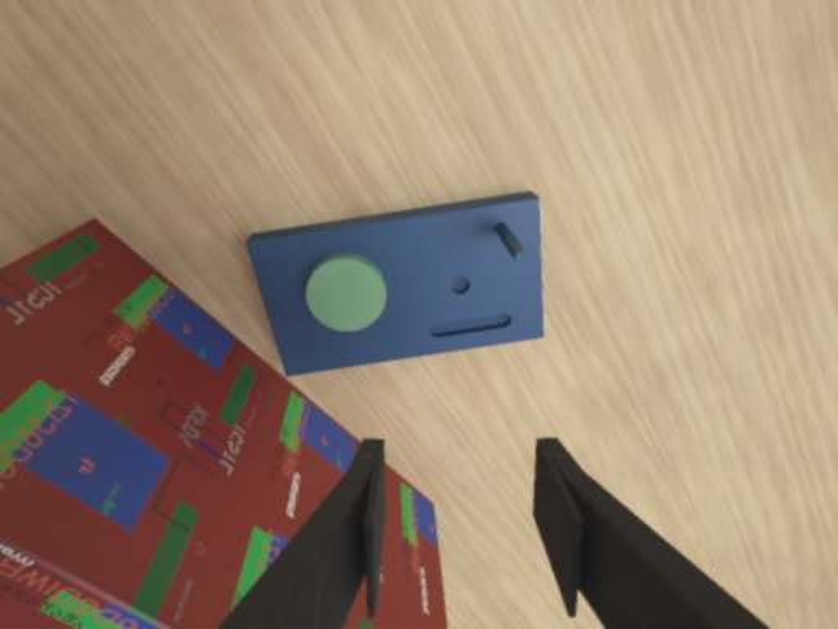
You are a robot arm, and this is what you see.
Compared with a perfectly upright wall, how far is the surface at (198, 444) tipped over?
0 deg

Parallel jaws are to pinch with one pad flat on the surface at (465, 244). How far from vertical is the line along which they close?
0 deg

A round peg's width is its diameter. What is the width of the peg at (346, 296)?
3 centimetres

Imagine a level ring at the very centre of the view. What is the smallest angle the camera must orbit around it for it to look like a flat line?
64 deg

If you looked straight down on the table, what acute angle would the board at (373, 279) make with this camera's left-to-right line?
8 deg

